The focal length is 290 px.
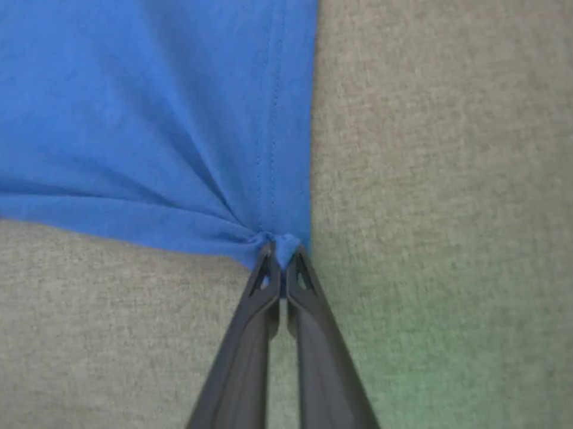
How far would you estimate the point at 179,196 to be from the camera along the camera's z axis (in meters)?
0.100

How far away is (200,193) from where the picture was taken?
0.323ft

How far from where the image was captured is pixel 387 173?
0.096 m

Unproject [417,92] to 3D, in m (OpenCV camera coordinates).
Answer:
(0.044, -0.041, 0.098)

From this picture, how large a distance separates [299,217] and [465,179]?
0.178 feet

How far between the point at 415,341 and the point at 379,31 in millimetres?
105

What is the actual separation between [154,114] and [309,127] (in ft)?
0.182

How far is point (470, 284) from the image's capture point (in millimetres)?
89

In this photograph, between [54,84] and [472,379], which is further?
[54,84]

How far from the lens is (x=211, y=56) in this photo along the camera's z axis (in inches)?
4.05

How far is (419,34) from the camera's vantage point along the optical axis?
10.1 cm

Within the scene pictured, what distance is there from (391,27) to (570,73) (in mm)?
61

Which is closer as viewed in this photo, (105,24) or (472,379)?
(472,379)

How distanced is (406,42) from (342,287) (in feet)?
0.287

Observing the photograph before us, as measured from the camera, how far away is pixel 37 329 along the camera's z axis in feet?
0.347

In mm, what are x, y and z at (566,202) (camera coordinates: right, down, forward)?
(87, -4, 89)

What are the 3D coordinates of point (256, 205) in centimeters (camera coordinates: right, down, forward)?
(-1.0, -0.3, 9.6)

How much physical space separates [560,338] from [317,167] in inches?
3.56

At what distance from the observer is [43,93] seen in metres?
0.111

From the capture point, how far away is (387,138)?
9.7cm
